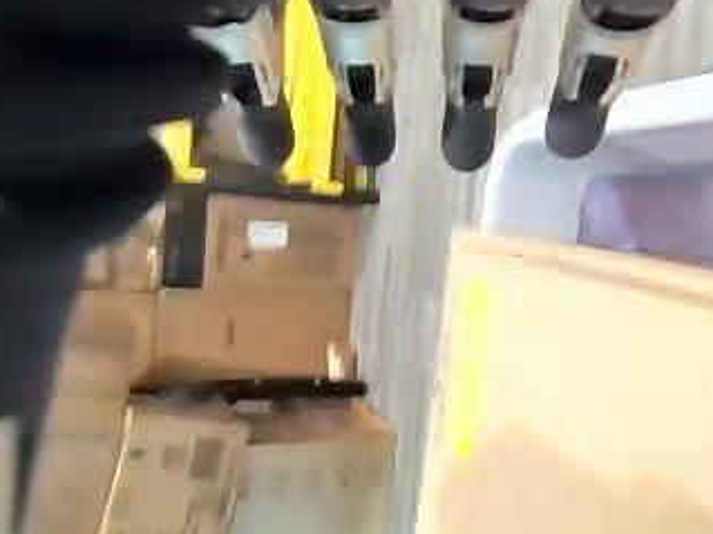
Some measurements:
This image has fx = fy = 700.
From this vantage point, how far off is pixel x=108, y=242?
About 2.9 in

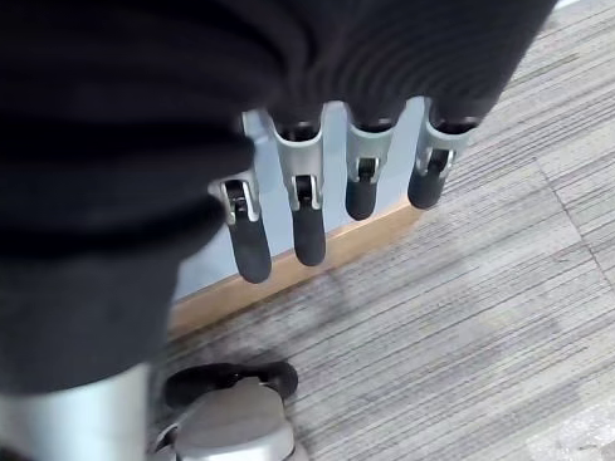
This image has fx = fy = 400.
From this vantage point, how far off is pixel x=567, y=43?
About 27.2 in

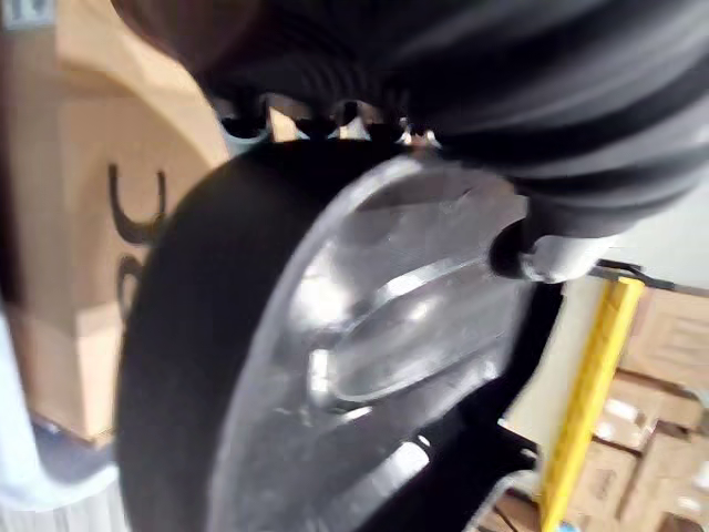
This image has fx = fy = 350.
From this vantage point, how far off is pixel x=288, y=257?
About 3.0 in

